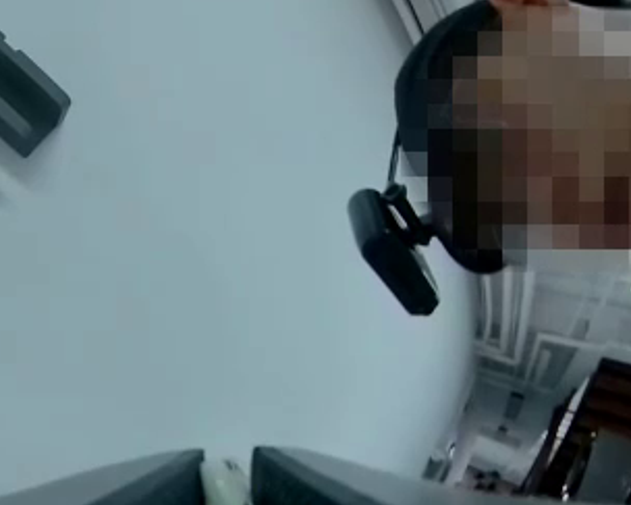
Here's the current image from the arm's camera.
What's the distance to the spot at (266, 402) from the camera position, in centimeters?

About 83.2 cm from the camera.

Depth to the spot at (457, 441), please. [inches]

Approximately 151.3 in.

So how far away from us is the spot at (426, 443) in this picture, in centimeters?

Around 249.7 cm.

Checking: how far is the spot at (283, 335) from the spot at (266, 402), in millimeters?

Around 201 mm.

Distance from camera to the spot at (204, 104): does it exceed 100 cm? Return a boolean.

false

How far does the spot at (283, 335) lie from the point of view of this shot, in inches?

Close to 34.1 in.

